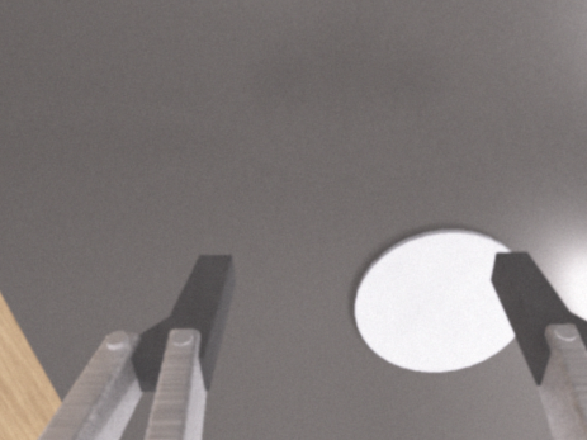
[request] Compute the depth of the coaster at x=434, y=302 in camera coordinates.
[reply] about 0.275 meters
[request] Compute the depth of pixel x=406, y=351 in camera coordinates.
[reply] about 0.294 meters
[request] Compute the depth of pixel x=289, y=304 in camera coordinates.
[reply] about 0.287 meters
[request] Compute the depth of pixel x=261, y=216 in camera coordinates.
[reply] about 0.260 meters
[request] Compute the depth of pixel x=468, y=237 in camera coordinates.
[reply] about 0.254 meters
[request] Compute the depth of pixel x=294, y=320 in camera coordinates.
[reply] about 0.293 meters
